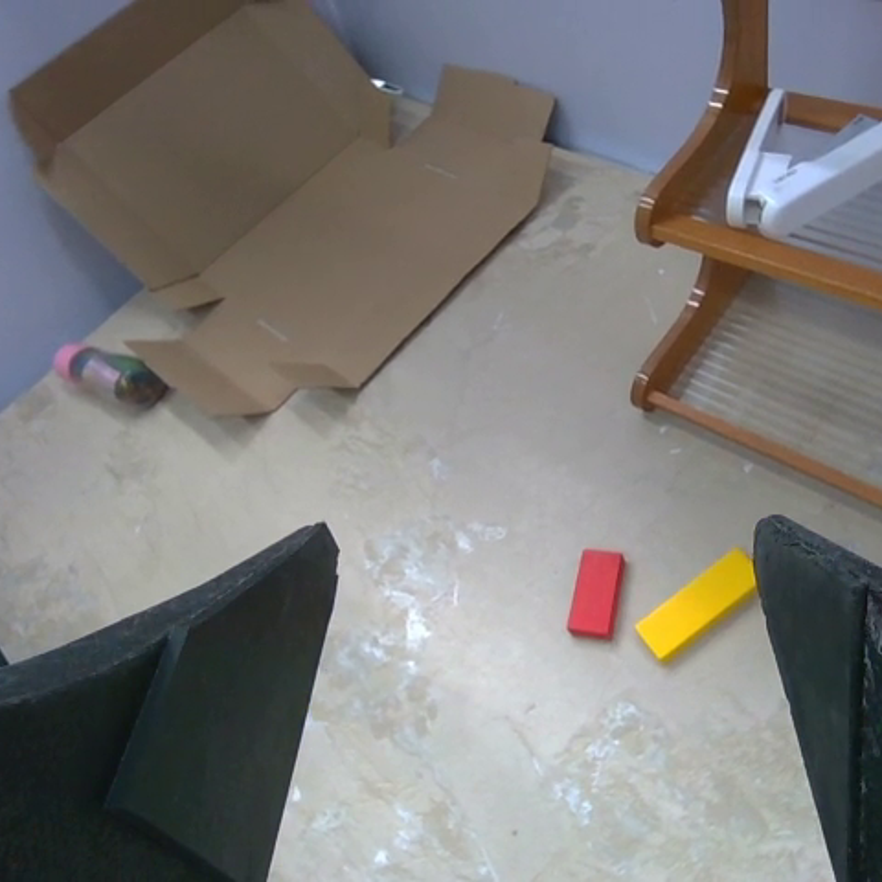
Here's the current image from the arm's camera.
Operator: Suppose the right side of the image were blacked out. Would the red block at pixel (599, 570) be hidden?
Robot: yes
Operator: Which way should a virtual pan shift the view, left or right, so that the red block at pixel (599, 570) drifts toward the edge?
Robot: left
